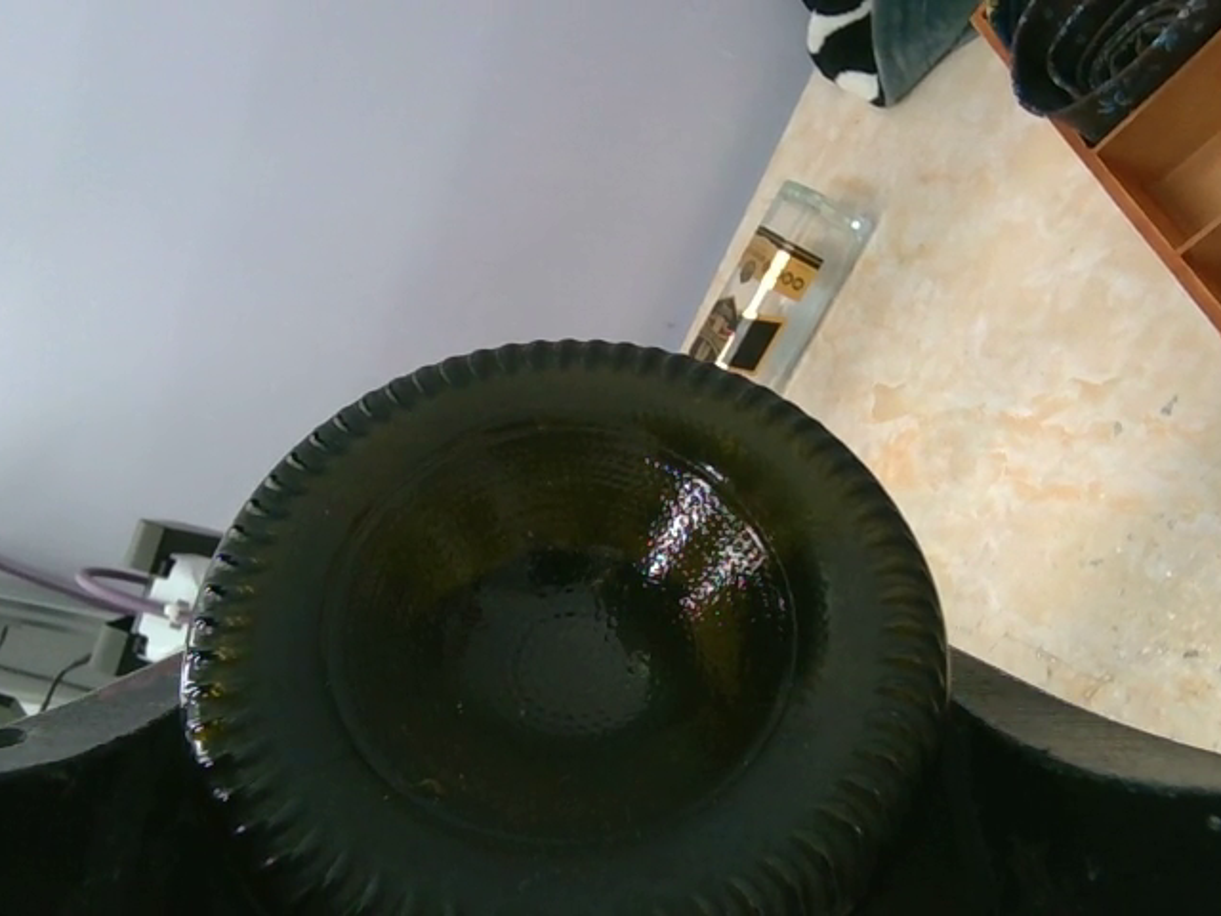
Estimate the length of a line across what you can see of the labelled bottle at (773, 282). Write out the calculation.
Physical span ~ 7.8 cm
Edge pixels: (739, 263), (825, 312)
Span in pixels = sqrt((825 - 739)**2 + (312 - 263)**2) = 99 px
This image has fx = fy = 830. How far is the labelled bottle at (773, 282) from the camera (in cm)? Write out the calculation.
Depth = focal length * physical span / span in pixels = 830 * 7.8 / 99 = 65.4 cm
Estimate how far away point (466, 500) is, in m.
0.088
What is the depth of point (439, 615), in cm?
8.7
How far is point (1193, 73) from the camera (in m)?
0.376
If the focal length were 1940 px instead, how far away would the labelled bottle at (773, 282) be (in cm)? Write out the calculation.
Depth = focal length * physical span / span in pixels = 1940 * 7.8 / 99 = 152.8 cm
